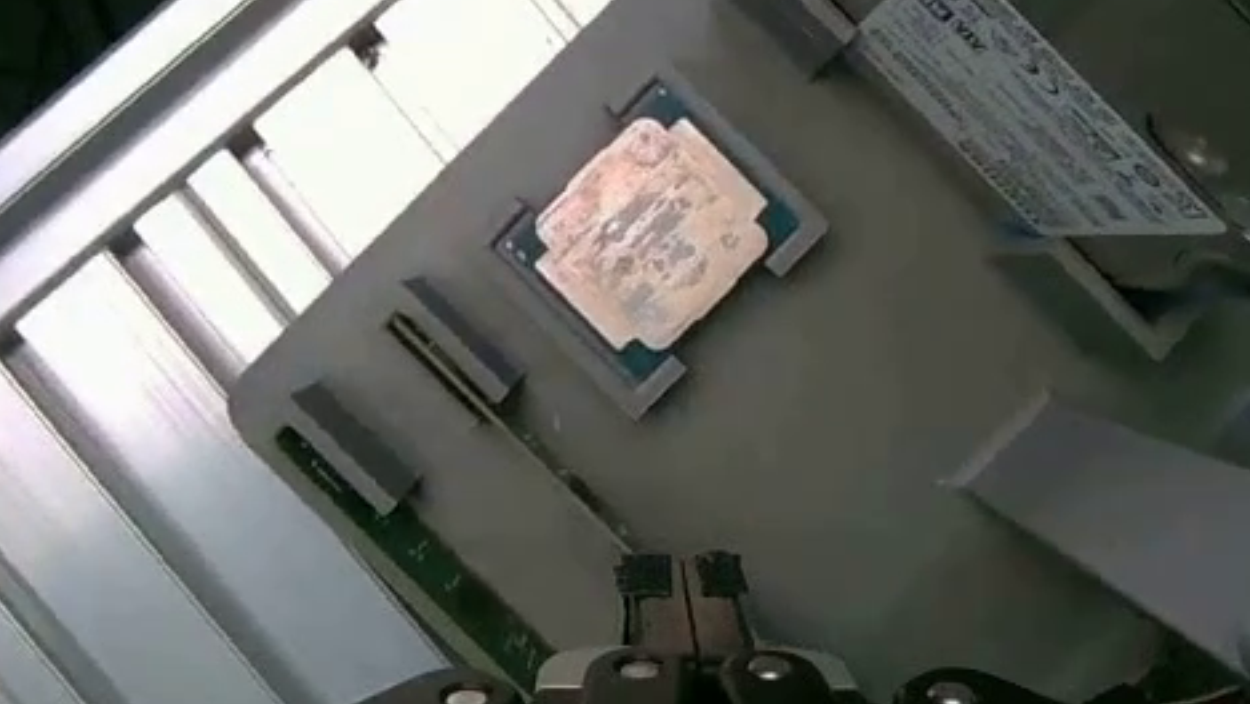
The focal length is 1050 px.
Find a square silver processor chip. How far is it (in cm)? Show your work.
Location: (651, 230)
Endpoints: (576, 309), (725, 160)
Span in the image = sqrt((725 - 576)^2 + (309 - 160)^2) = 211 px
Real span: about 4.9 cm
Depth = focal length * real span / span in the image = 1050 * 4.9 / 211 = 24.4 cm
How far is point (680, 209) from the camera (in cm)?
24.1
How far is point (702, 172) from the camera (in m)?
0.242
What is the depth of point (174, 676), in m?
0.264
